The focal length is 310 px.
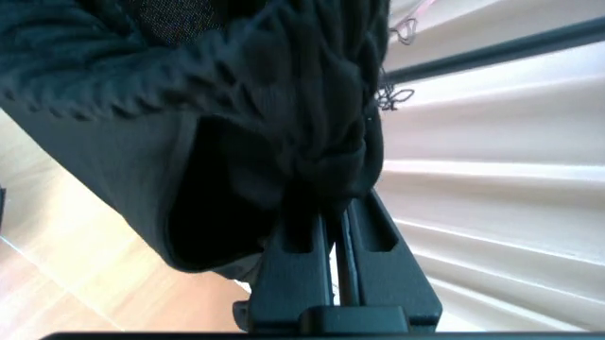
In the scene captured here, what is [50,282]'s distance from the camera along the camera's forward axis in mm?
893

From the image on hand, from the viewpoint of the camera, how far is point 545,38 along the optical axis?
0.29 metres

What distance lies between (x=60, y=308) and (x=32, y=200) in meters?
0.34

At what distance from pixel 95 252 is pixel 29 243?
0.17 metres

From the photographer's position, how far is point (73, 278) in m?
0.93

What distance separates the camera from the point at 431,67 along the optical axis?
1.263 ft

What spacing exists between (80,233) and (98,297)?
0.22 meters

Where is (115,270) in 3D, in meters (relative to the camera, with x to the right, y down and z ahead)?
(-0.614, 0.335, 0.996)

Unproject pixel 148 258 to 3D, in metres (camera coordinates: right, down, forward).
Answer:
(-0.533, 0.311, 1.057)

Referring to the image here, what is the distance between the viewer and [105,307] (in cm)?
98.5

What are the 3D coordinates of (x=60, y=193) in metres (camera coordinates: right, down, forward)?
(-0.706, 0.069, 0.878)

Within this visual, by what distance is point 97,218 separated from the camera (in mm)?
953

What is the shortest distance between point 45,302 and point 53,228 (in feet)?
0.74

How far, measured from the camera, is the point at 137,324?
3.429 ft

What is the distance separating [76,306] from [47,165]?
44.8 cm

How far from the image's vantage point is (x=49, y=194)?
34.08 inches

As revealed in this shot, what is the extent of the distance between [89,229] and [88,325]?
31.2cm

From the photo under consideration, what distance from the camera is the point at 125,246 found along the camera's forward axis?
1005mm
